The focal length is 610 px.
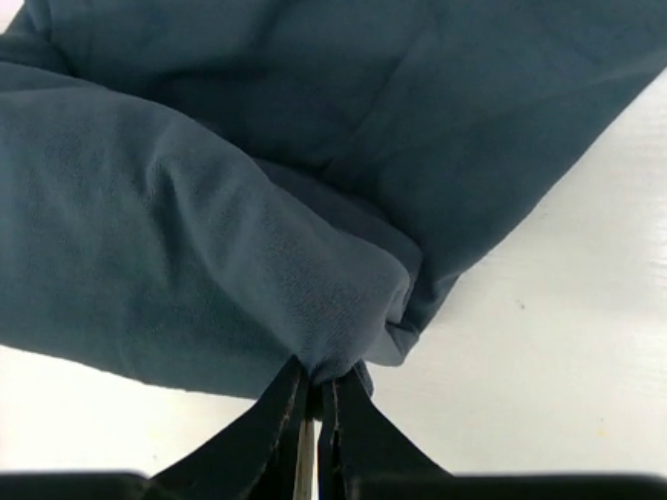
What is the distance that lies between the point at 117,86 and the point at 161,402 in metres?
0.22

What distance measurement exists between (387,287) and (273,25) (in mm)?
139

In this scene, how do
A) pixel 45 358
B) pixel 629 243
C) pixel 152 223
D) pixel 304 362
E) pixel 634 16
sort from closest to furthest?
pixel 304 362, pixel 152 223, pixel 634 16, pixel 629 243, pixel 45 358

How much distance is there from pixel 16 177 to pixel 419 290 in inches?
6.29

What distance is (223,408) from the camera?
379mm

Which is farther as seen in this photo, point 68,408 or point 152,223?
point 68,408

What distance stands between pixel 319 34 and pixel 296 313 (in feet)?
0.46

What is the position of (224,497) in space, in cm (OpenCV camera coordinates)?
(-1.2, 2.8, 6.6)

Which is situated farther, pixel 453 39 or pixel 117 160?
pixel 453 39

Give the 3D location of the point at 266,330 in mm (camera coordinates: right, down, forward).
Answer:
(-17, 20, 149)

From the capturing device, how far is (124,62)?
0.27 metres

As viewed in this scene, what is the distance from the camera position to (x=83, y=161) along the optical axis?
0.16 meters

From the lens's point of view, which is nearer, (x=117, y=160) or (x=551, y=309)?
(x=117, y=160)

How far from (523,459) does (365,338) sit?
0.690 ft

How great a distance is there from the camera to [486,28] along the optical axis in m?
0.21

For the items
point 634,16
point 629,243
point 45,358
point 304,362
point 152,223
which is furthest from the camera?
point 45,358

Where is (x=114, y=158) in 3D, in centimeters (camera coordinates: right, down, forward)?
(-5.8, -2.4, 16.3)

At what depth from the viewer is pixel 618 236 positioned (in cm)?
24.6

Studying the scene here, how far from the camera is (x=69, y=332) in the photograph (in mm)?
179

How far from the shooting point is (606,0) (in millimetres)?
195

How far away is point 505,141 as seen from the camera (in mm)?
231

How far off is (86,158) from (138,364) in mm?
59

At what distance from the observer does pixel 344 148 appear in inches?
9.94
